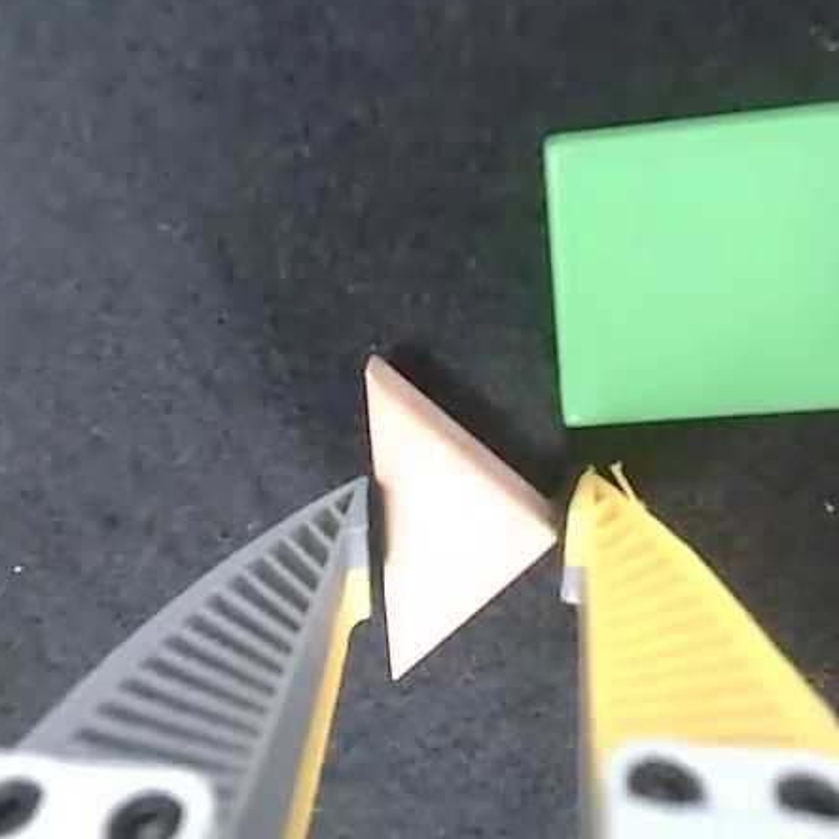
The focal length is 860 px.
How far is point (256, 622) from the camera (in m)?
0.095
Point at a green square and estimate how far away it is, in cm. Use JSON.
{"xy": [713, 237], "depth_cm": 9.3}
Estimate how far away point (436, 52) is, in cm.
9.6
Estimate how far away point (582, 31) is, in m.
0.094
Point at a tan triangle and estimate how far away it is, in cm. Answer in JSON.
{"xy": [468, 525], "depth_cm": 11.1}
